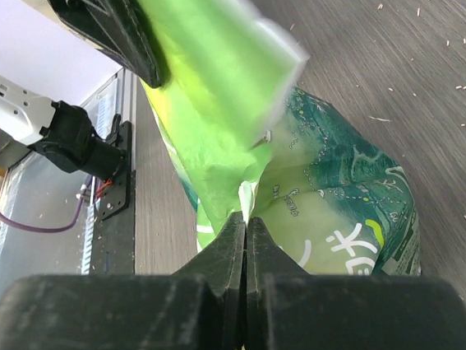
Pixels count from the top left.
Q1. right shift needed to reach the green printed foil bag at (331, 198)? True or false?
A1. true

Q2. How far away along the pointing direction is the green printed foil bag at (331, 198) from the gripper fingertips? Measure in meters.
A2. 0.024m

